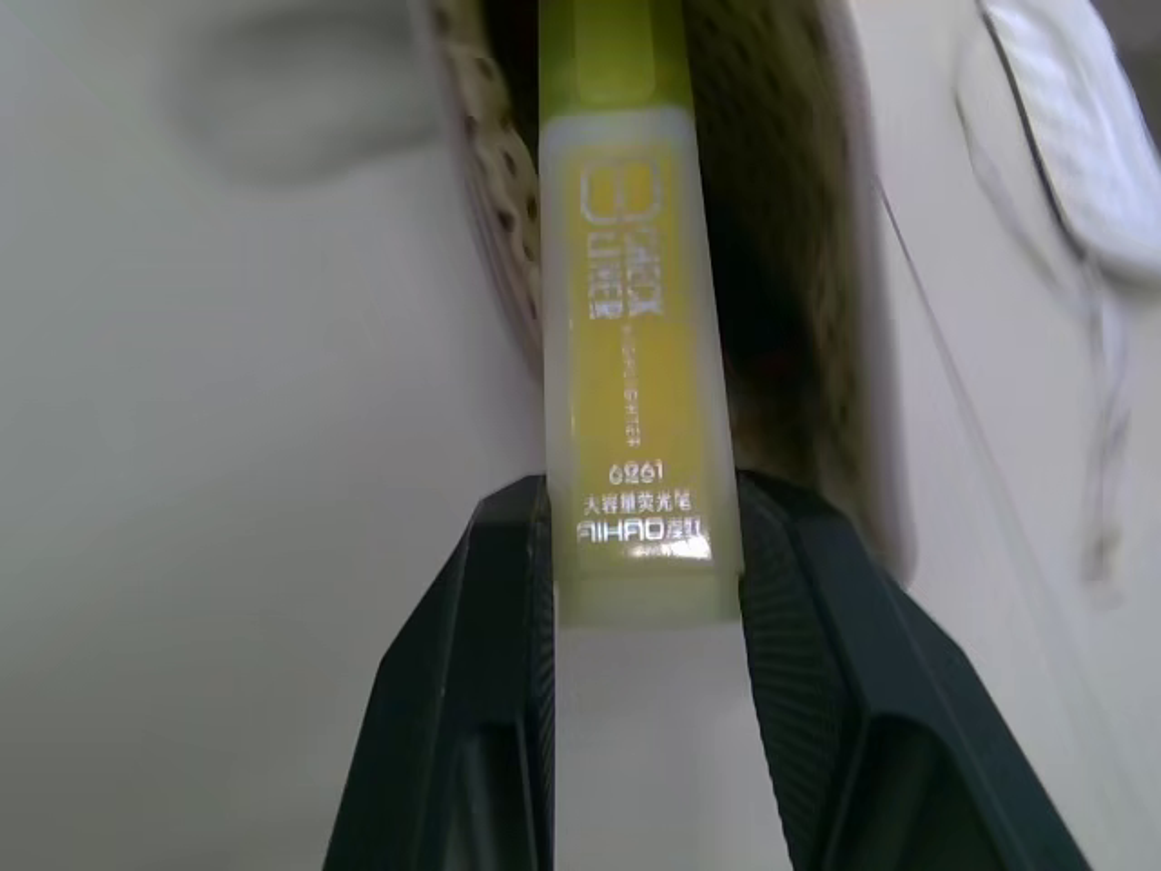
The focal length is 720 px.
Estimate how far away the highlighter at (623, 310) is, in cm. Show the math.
Physical size: about 2.3 cm
Opposite edges: (544, 317), (714, 304)
Apparent size = sqrt((714 - 544)^2 + (317 - 304)^2) = 170 px
Depth = focal length * physical size / apparent size = 720 * 2.3 / 170 = 9.7 cm
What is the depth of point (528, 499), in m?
0.09
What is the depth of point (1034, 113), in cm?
31.4
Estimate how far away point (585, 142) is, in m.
0.11
